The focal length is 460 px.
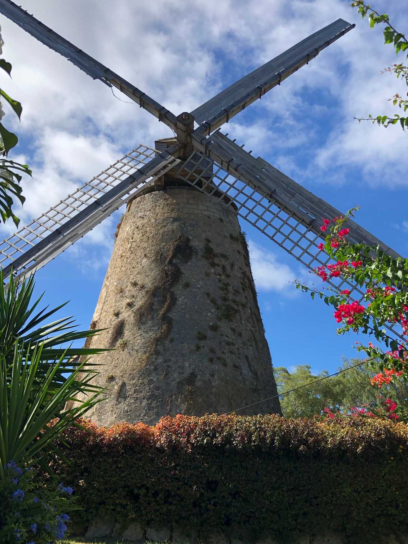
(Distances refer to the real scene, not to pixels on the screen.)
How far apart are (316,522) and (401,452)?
176cm

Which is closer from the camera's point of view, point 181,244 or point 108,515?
point 108,515

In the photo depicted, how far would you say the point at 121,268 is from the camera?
37.0 ft

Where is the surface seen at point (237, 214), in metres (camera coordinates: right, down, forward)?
(0.90, -1.55, 12.35)

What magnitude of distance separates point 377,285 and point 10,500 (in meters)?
4.11

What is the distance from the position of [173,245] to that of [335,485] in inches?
244

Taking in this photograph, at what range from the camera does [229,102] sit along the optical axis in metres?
11.8

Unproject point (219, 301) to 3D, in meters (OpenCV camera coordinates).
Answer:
(0.36, 0.68, 10.51)

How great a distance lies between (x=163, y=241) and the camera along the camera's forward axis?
11.0m

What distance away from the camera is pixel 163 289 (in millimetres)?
10323

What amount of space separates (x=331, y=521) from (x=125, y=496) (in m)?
3.01

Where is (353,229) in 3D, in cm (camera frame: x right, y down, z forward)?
(305, -86, 928)

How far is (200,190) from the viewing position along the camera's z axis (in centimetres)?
1148

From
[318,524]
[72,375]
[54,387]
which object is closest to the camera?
[72,375]

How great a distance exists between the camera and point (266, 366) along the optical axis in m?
10.8

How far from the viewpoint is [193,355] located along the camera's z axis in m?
9.54

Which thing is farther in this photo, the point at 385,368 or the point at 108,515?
the point at 108,515

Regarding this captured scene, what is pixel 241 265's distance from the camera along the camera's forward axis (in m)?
11.7

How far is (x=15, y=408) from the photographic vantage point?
3.45m

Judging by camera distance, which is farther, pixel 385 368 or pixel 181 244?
pixel 181 244

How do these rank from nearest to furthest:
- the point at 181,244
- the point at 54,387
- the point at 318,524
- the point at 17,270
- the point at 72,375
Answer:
the point at 72,375
the point at 54,387
the point at 318,524
the point at 17,270
the point at 181,244

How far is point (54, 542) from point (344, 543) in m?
5.02

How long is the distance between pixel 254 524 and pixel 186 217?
6.93m
